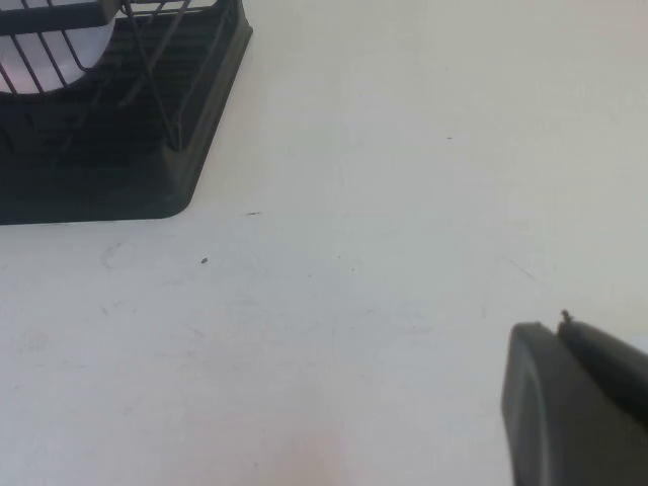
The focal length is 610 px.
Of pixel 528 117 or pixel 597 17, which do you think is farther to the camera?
pixel 597 17

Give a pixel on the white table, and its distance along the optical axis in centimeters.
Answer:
(385, 203), 37.3 centimeters

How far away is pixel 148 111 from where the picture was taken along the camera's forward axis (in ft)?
1.325

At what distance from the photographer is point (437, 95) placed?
18.40 inches

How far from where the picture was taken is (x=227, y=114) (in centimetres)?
48.4

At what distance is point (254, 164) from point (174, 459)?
222 millimetres

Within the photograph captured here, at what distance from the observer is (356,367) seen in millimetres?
282

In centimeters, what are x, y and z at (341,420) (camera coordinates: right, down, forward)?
(1.1, 7.3, 26.1)

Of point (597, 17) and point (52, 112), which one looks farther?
point (597, 17)

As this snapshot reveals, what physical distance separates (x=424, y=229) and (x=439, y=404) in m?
0.118

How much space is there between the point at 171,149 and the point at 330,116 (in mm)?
134

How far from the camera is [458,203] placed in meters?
0.364

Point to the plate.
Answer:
(51, 46)

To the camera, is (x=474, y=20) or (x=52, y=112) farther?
(x=474, y=20)

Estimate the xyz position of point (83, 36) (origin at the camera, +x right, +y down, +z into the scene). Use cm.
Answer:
(-17.6, -16.2, 46.9)

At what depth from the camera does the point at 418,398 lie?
0.265m

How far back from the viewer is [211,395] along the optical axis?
280mm

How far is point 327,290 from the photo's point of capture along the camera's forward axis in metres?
0.322

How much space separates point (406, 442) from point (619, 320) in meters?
0.118
